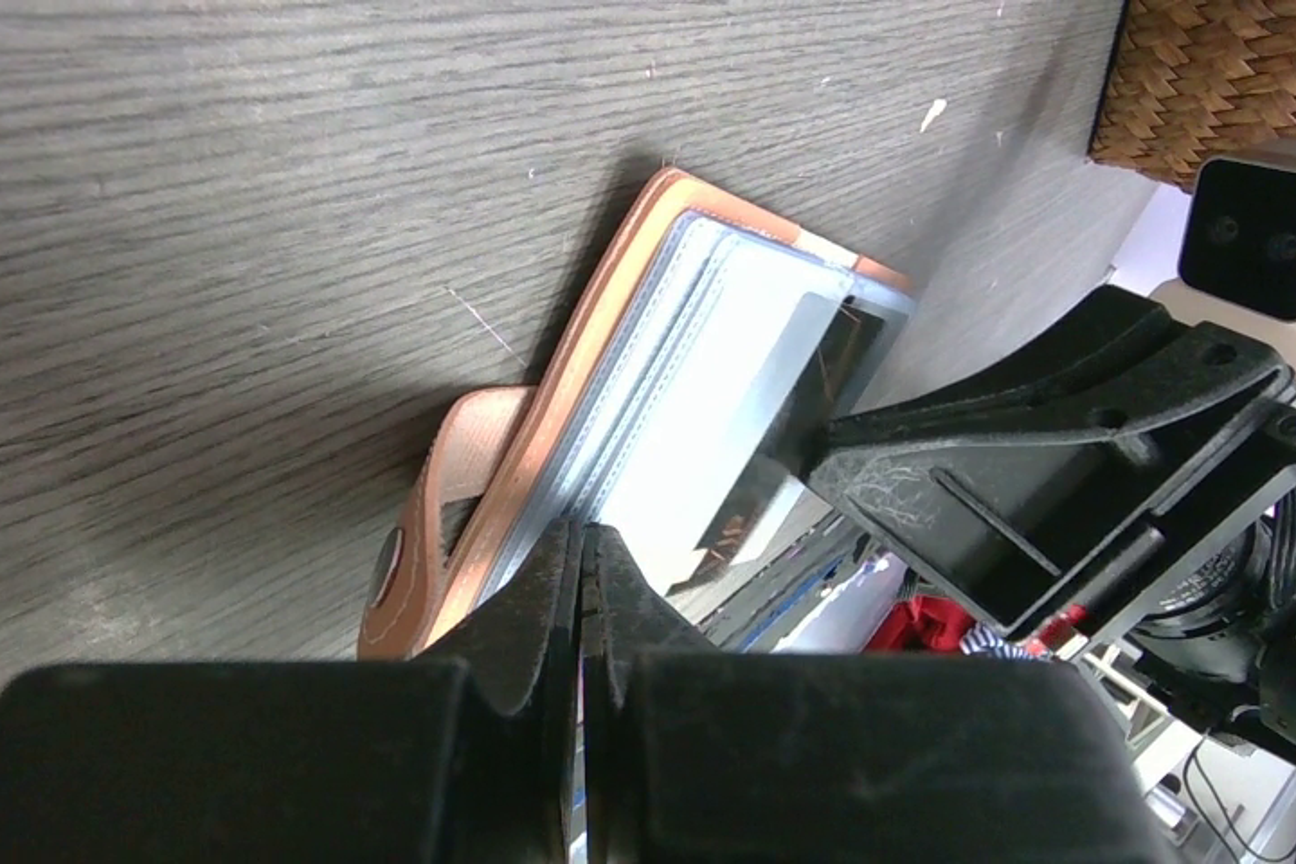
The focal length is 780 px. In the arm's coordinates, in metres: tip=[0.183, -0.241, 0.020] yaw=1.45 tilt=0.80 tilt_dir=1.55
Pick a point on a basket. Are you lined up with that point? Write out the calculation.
Basket: at (1232, 67)
Going straight down, the gripper lands at: (537, 500)
Error right in the image: about 0.267 m
Error up in the image: about 0.024 m
Image right, in the arm's axes = (cos(yaw), sin(yaw)) = (cos(1.45), sin(1.45)) = (0.121, 0.993)
Image up, in the arm's axes = (-sin(yaw), cos(yaw)) = (-0.993, 0.121)
Move = error right * image right + error up * image up = 0.267 * (0.121, 0.993) + 0.024 * (-0.993, 0.121) = (0.008, 0.268) m
New position = tip + move = (0.183, -0.241) + (0.008, 0.268) = (0.191, 0.027) m
Distance to move = sqrt(0.008^2 + 0.268^2) = 0.268 m
Lined up (within 0.02 m)? 0.268 >= 0.02, so no
